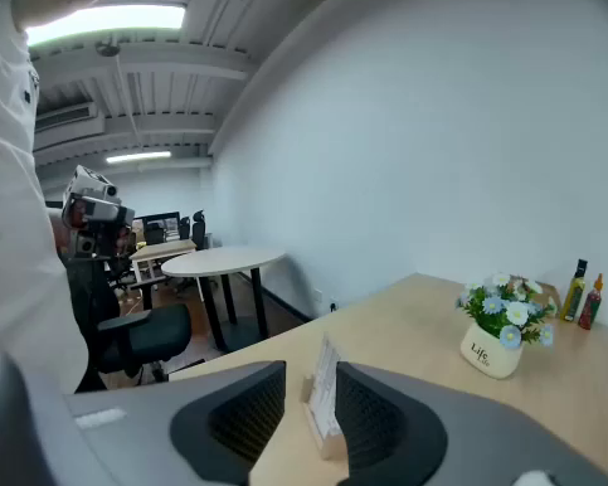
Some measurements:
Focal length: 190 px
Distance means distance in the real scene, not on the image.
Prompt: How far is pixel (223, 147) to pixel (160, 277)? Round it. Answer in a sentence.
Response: The distance separating pixel (223, 147) and pixel (160, 277) is roughly 3.1 meters.

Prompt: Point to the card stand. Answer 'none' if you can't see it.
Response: (324, 402)

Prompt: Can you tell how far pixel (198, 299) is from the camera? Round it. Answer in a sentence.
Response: In this image, the depth of pixel (198, 299) is roughly 2.5 meters.

